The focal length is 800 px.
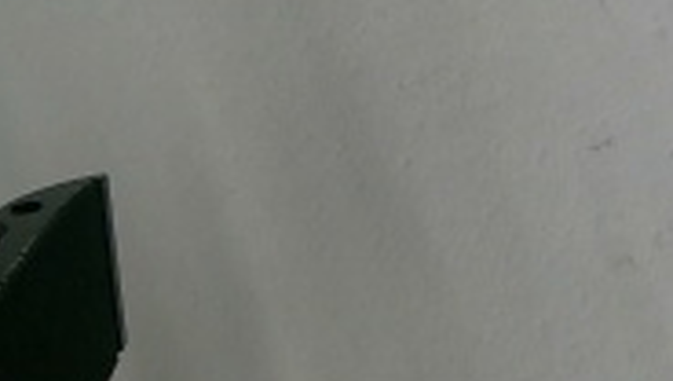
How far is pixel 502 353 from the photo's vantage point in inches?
6.97

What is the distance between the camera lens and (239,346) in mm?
164

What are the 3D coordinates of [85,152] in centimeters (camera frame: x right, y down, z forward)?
(-5.0, -0.8, 16.0)

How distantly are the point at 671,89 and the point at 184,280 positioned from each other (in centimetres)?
12.3

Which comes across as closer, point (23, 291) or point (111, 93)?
point (23, 291)

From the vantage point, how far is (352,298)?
6.70 inches

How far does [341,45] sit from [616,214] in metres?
0.075

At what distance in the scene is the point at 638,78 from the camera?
18.8 centimetres

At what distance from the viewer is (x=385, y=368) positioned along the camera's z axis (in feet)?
0.561

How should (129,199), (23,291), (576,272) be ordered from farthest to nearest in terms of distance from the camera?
(576,272) → (129,199) → (23,291)

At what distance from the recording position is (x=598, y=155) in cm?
18.5

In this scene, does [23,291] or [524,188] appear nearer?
[23,291]

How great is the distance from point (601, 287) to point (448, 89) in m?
0.058

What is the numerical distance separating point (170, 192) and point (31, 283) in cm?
8.5

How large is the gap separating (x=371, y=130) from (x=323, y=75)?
0.052ft

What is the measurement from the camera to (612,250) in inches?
7.26

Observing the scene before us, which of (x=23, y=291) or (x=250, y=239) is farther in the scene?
(x=250, y=239)

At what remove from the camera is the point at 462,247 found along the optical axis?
176 mm

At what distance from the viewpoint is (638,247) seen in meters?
0.186

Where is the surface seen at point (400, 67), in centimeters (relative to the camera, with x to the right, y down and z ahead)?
(1.4, -2.7, 17.5)

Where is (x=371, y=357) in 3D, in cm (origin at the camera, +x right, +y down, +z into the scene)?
(0.7, 3.5, 17.0)

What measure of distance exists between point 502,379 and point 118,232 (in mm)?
89

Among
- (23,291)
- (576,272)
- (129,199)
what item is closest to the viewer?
(23,291)
